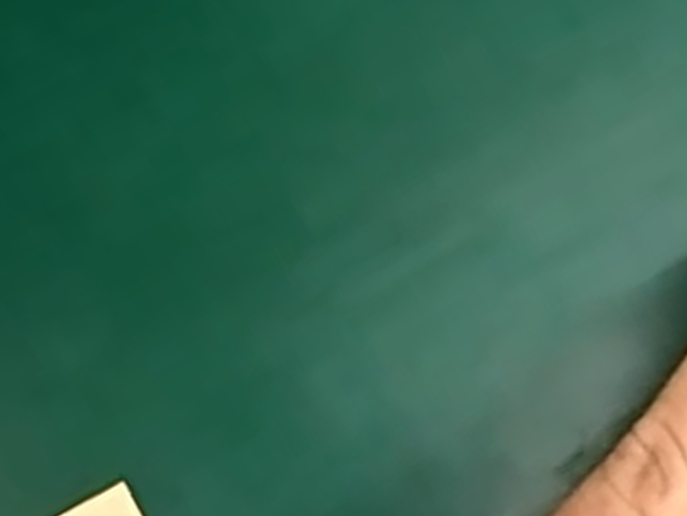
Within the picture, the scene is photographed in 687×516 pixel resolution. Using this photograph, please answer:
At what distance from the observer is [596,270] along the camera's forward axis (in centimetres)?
16.6

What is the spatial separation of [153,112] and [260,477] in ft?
0.169

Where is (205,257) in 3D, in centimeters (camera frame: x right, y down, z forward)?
(-1.8, 0.0, 17.4)

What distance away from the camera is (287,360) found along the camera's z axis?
16.9 centimetres

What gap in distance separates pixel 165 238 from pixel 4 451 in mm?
34

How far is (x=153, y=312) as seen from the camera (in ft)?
0.567

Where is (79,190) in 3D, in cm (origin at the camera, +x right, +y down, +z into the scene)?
(-3.5, -0.9, 18.0)

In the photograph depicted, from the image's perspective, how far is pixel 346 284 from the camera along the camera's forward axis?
0.170 m

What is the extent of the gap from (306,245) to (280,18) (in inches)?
1.25

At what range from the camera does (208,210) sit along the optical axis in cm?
17.5

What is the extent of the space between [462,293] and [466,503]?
27 mm

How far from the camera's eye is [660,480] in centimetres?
12.1

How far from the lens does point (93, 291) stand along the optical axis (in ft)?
0.574

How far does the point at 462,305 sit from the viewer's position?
167 mm

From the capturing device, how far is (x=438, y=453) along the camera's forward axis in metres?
0.164

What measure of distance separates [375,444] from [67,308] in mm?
45

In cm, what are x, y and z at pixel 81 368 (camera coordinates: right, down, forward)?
(-3.4, 1.5, 17.2)

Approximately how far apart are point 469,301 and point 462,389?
0.45 inches
